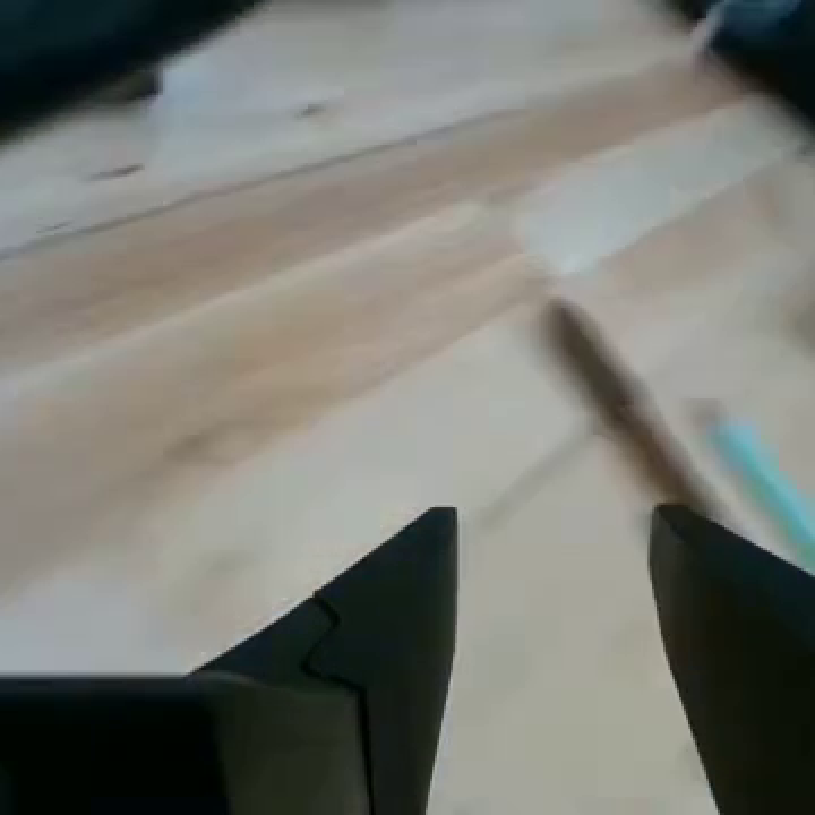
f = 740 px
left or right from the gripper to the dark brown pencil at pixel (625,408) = Right.
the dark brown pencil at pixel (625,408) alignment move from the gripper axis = 1.2 in right, 0.8 in down.
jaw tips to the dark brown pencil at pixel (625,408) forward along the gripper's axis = 4.7 in.
